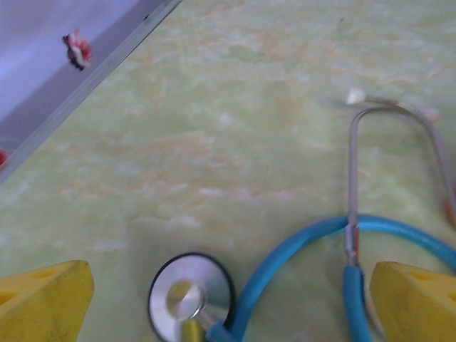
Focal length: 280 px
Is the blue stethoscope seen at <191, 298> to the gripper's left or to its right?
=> left
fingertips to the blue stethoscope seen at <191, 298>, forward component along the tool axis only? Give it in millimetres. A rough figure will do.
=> 17
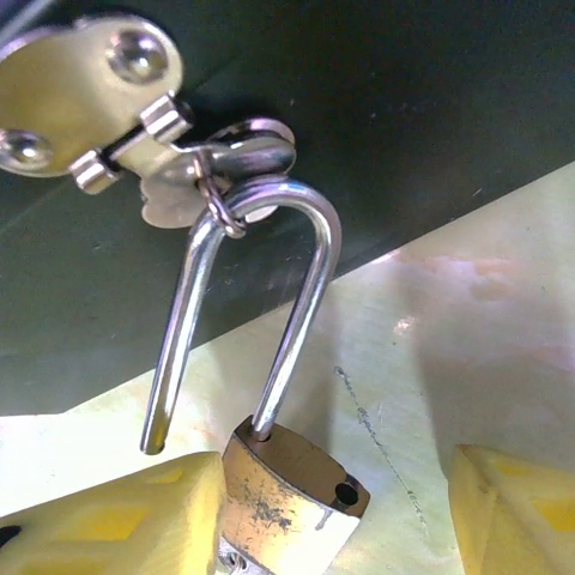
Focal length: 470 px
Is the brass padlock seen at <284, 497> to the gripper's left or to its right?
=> left
